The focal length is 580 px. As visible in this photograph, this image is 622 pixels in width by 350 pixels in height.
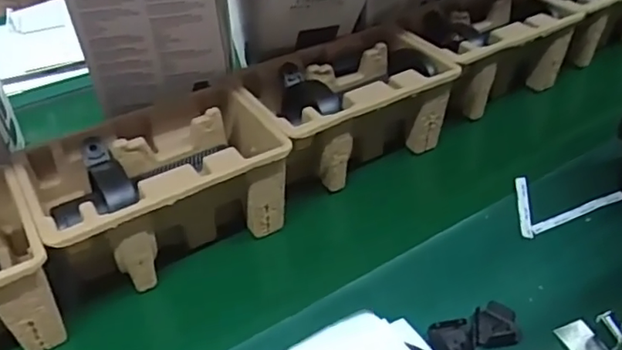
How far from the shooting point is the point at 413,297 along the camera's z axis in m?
0.499

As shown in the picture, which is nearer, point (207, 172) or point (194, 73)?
point (207, 172)

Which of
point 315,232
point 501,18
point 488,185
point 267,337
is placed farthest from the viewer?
point 501,18

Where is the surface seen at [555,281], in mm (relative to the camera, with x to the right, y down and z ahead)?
(226, 98, 534)

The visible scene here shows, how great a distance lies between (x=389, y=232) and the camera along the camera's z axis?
648 mm

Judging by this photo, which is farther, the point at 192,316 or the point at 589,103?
the point at 589,103

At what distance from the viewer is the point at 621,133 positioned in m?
0.615

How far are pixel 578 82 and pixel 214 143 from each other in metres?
0.600

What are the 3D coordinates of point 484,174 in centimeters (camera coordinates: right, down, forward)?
(22.3, 0.0, 74.2)

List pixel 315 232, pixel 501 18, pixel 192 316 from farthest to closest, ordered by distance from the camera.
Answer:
1. pixel 501 18
2. pixel 315 232
3. pixel 192 316

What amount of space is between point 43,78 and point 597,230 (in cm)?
75.1

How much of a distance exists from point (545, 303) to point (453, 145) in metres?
0.286

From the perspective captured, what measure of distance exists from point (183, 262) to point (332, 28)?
32.4 centimetres

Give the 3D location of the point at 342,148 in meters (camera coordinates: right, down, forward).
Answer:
(0.033, -0.028, 0.601)

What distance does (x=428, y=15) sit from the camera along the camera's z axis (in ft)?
2.503

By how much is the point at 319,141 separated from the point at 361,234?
122 millimetres

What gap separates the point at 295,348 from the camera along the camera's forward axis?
41.3 centimetres

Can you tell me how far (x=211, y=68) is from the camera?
0.643 metres

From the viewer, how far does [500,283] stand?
1.722 ft

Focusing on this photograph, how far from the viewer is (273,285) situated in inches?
23.96

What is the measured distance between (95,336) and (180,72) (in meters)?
0.289

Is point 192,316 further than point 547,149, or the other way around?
point 547,149

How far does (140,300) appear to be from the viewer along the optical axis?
55.6cm
